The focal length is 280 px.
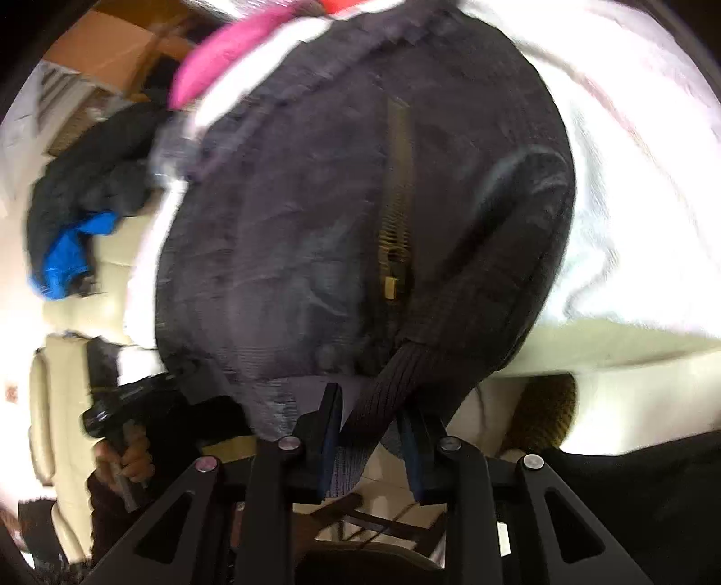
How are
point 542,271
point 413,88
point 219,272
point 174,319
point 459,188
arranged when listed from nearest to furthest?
point 542,271 → point 459,188 → point 413,88 → point 219,272 → point 174,319

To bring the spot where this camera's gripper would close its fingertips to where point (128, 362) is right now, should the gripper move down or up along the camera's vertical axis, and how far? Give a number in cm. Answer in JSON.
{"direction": "down", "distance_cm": 9.4}

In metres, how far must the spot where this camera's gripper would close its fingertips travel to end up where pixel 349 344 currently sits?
0.029

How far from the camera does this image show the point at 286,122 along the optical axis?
205mm

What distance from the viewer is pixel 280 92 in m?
0.217

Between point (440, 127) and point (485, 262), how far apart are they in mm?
89

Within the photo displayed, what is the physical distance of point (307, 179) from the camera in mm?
169

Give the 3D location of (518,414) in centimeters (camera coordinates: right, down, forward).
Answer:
(25.4, 16.2, 38.6)

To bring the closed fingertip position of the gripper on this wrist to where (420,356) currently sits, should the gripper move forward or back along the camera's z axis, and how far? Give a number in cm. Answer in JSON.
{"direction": "back", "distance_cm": 3.1}

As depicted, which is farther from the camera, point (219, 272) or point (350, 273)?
point (219, 272)

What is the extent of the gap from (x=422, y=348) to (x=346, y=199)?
0.099 m

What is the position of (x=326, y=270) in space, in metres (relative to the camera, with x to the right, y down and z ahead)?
(-0.020, -0.025, 0.149)

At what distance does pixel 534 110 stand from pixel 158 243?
2.470 feet

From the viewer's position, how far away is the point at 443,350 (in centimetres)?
9.8

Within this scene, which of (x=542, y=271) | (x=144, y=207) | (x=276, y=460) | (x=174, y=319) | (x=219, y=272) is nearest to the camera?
(x=276, y=460)

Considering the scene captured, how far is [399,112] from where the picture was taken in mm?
142

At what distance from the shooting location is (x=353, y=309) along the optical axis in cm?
14.2

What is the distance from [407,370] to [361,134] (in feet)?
0.495

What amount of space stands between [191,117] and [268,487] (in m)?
0.977

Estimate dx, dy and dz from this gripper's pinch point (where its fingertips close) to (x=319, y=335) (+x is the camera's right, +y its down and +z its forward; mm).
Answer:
(-26, -26, 23)

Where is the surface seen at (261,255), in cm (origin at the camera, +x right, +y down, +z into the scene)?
(-7.0, -4.2, 17.7)

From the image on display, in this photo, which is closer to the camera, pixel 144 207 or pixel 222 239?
pixel 222 239

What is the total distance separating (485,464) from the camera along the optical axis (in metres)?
0.060

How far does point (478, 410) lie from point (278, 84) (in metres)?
0.614

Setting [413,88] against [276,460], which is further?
[413,88]

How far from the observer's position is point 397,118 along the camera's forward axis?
142 mm

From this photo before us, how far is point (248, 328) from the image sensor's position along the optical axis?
180mm
